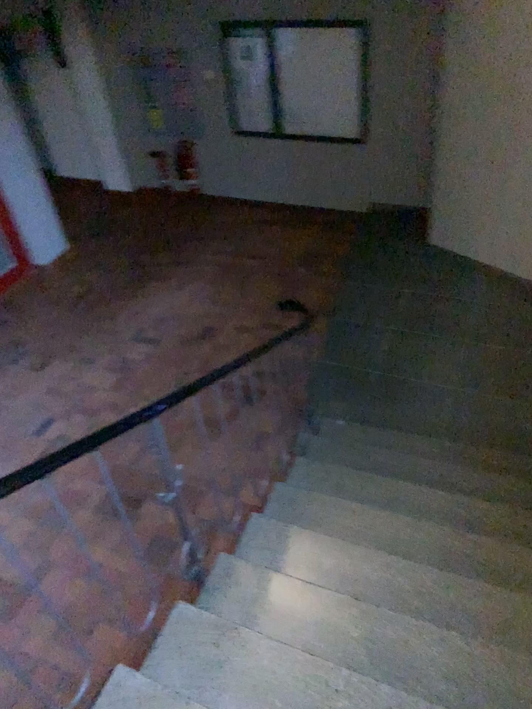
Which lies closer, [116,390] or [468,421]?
[468,421]

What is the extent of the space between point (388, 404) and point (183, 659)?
2.71m

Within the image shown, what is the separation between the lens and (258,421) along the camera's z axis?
456cm

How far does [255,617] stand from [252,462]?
86.7 inches

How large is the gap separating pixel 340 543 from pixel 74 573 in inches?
78.2

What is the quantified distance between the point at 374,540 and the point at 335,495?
0.39 m

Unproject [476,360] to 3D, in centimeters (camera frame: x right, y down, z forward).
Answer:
(164, 10, 458)

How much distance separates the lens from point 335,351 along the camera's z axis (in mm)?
4789

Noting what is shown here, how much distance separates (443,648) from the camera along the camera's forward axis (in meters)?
1.99

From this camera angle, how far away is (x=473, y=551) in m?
2.56

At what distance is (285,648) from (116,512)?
7.93 ft

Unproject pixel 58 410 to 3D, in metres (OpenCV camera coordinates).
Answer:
(-1.69, 0.52, 4.83)

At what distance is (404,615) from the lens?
2.13 meters

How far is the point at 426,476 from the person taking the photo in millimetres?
3250

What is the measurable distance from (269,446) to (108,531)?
1249 millimetres

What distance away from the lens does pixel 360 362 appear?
4656 mm

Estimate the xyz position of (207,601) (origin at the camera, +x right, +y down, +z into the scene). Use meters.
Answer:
(-0.20, 0.90, 2.10)

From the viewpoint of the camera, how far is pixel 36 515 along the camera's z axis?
4094mm

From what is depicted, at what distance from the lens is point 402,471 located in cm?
331
